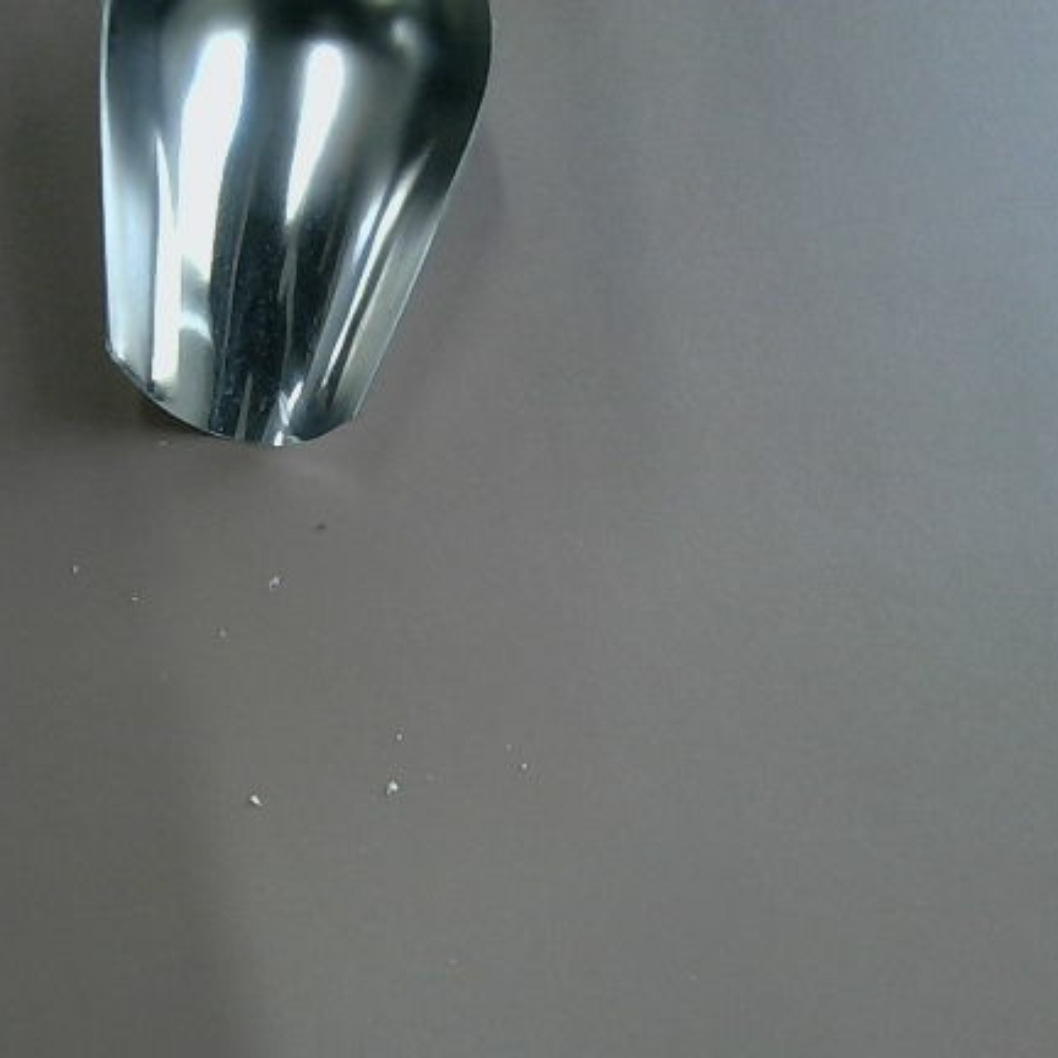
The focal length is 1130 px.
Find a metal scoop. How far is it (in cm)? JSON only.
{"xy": [285, 135], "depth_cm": 29.6}
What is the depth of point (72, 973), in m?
0.324
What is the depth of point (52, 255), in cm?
31.8
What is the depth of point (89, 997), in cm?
32.4
